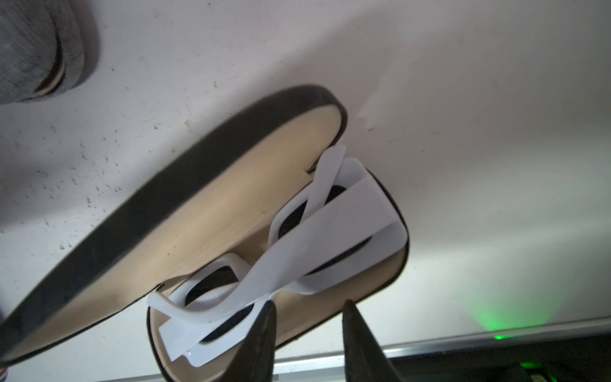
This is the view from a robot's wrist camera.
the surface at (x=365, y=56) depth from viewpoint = 4.0 in
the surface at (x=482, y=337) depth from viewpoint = 5.4 in
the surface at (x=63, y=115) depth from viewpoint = 4.7 in
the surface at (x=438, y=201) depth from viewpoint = 4.6 in
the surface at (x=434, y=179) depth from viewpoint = 4.5 in
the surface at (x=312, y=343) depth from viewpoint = 5.9 in
